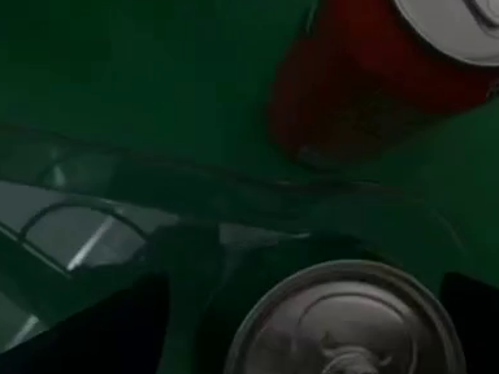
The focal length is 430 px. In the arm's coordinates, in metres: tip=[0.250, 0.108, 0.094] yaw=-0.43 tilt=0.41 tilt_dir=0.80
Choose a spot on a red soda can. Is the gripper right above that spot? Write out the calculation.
Red soda can: pixel (415, 47)
Going straight down, the gripper lands at: (300, 286)
Error right in the image ~ 0.029 m
Error up in the image ~ 0.061 m
Image right, in the arm's axes = (cos(yaw), sin(yaw)) = (cos(-0.43), sin(-0.43)) = (0.909, -0.417)
Image up, in the arm's axes = (-sin(yaw), cos(yaw)) = (0.417, 0.909)
Move = error right * image right + error up * image up = 0.029 * (0.909, -0.417) + 0.061 * (0.417, 0.909) = (0.052, 0.043) m
Goal = tip + move = (0.250, 0.108) + (0.052, 0.043) = (0.302, 0.151) m
Length of the move = sqrt(0.052**2 + 0.043**2) = 0.067 m
Lined up (within 0.02 m)? 0.067 >= 0.02, so no
